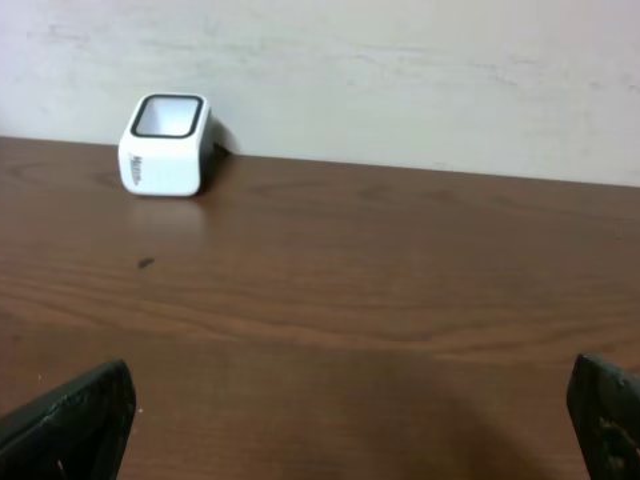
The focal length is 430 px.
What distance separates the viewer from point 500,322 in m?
0.344

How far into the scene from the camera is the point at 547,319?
34.8 centimetres

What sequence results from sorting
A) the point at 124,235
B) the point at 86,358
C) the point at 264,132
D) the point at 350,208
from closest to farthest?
the point at 86,358, the point at 124,235, the point at 350,208, the point at 264,132

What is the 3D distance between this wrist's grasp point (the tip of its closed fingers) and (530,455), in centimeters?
21.5

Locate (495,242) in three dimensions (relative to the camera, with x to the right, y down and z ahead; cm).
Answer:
(18.5, 0.2, 44.6)

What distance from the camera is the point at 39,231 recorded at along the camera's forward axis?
438 millimetres

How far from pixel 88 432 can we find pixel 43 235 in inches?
16.25

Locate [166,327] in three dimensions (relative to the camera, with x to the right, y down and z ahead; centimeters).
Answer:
(-11.5, 6.6, 33.2)

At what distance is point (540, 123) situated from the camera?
1.792 ft

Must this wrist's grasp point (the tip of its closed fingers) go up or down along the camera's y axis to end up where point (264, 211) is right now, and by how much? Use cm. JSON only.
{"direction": "up", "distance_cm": 6.6}

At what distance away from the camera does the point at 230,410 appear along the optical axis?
27.2 cm

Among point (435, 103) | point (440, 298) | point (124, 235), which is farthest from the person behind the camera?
point (435, 103)

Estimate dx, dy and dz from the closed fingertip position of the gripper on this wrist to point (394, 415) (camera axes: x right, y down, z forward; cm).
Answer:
(4.2, 7.6, 17.6)

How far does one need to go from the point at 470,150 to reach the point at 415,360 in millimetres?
365

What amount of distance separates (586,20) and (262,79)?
0.395 metres

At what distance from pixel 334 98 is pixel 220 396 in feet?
1.345

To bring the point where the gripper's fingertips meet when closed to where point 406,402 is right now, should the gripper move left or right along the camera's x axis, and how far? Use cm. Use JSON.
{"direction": "right", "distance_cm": 5.1}

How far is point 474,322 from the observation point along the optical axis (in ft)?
1.126

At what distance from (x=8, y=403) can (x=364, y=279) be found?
265 millimetres

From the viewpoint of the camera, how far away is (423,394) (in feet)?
0.934

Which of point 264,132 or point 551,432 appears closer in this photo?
point 551,432

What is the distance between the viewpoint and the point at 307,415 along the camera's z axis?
270 millimetres

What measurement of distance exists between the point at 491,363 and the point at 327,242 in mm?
195

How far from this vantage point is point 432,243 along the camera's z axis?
1.444 feet

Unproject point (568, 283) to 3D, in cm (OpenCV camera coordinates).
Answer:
(23.2, 4.0, 39.0)

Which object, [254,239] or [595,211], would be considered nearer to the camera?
[254,239]
